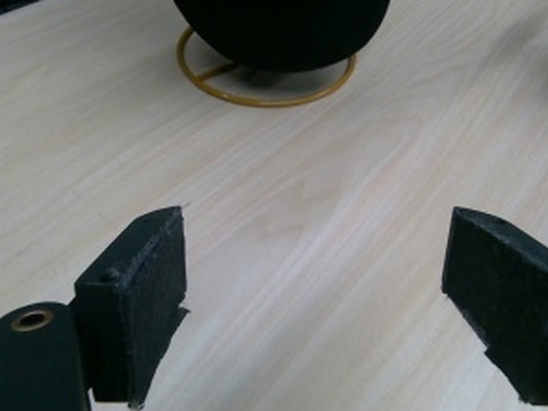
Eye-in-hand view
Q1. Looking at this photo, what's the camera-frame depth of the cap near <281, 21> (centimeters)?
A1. 27 cm

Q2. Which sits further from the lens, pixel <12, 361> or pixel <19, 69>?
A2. Pixel <19, 69>

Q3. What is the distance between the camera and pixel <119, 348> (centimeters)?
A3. 7 cm

